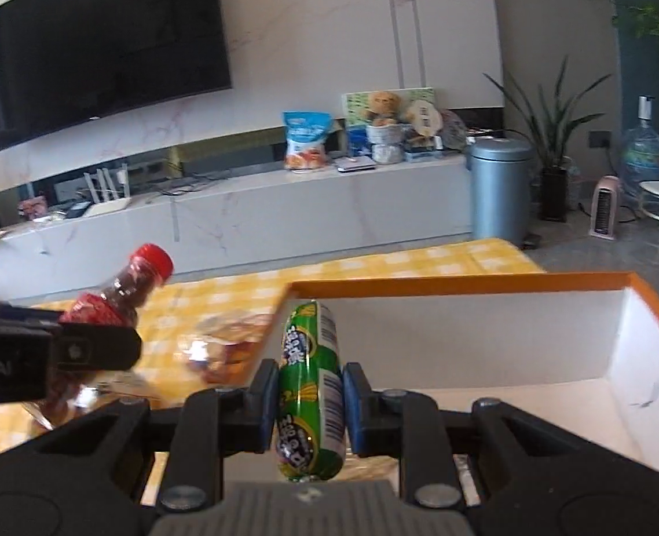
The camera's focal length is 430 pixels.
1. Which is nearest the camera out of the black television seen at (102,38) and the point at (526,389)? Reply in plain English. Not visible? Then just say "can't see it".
Measured from the camera, the closer of the black television seen at (102,38) and the point at (526,389) is the point at (526,389).
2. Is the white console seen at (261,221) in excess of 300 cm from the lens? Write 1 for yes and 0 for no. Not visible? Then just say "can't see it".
0
